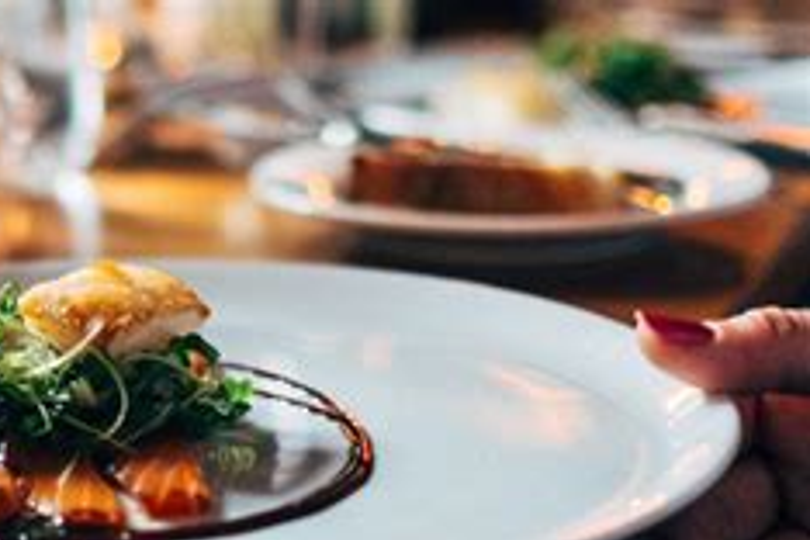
Query: Tell me how far into the scene the seared fish fillet near <112, 309> sits, measured from the camera.
Result: Roughly 746 millimeters
Query: What depth would a depth sensor at the camera report for the plated food near <81, 413>?
Result: Roughly 726 millimeters
Query: Along its longest axis, how long is the seared fish fillet near <112, 309>?
Result: Roughly 47 millimeters
